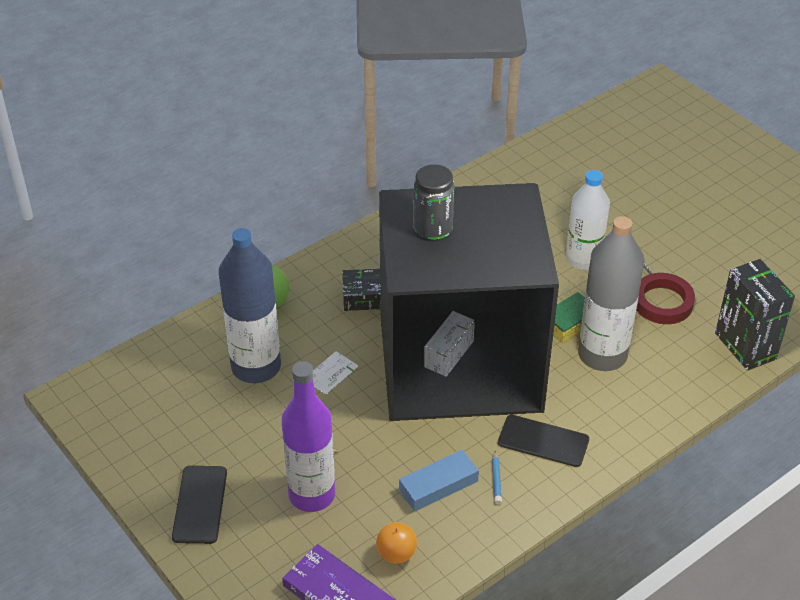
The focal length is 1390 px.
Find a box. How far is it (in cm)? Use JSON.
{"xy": [754, 314], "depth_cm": 234.9}
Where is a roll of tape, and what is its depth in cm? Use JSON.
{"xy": [664, 313], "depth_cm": 249.4}
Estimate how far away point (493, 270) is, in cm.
216.4
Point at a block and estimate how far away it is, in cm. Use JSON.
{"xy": [438, 480], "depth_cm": 222.7}
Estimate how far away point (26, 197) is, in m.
3.752
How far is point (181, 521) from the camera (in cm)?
219.9
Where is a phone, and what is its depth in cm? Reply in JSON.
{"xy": [543, 440], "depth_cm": 231.2}
